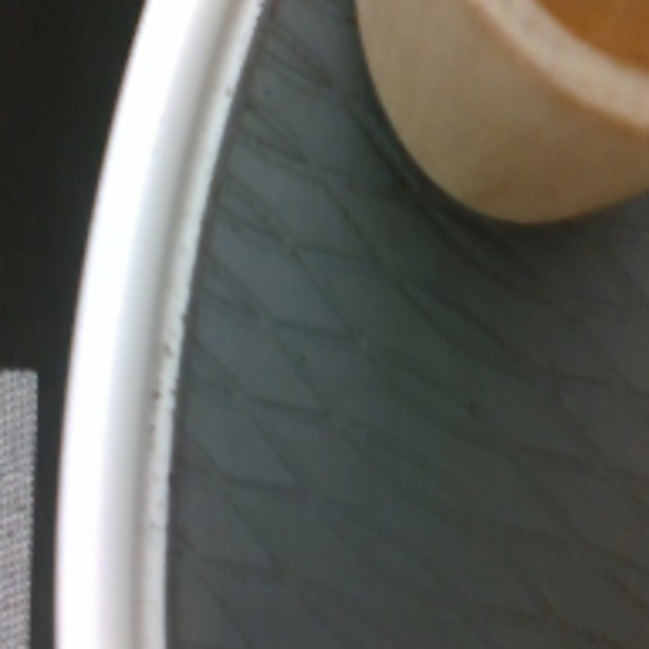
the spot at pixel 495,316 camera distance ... 14.7 cm
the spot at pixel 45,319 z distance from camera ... 32.4 cm
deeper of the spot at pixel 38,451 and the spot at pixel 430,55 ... The spot at pixel 38,451
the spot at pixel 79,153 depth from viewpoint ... 32.7 cm
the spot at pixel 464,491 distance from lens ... 14.7 cm
